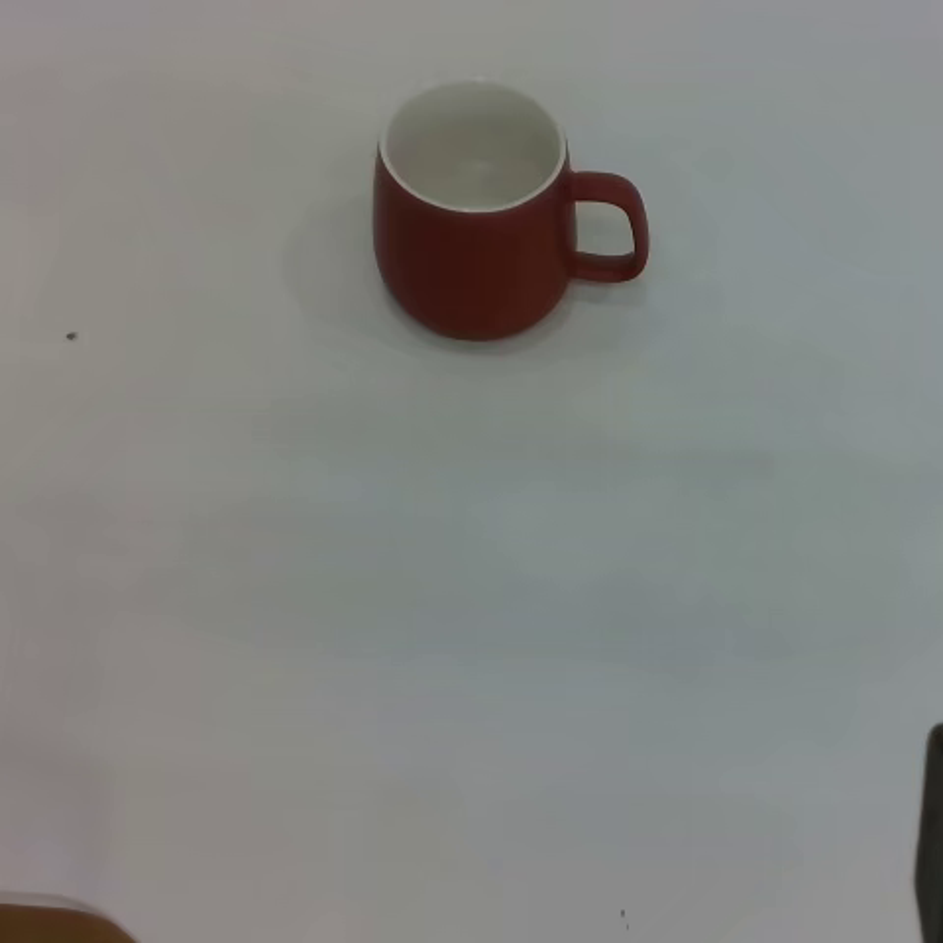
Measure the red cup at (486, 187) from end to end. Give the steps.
Physical size ≈ 11.3 cm
Opposite edges: (437, 87), (548, 313)
Size in the image = sqrt((548 - 437)^2 + (313 - 87)^2) = 252 px
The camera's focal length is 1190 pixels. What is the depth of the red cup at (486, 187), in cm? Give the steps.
Depth = focal length * physical size / size in the image = 1190 * 11.3 / 252 = 53.4 cm
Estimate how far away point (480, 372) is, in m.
0.556
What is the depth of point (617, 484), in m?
0.532
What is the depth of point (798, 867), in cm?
45.5
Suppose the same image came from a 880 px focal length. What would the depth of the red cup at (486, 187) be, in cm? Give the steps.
Depth = focal length * physical size / size in the image = 880 * 11.3 / 252 = 39.5 cm
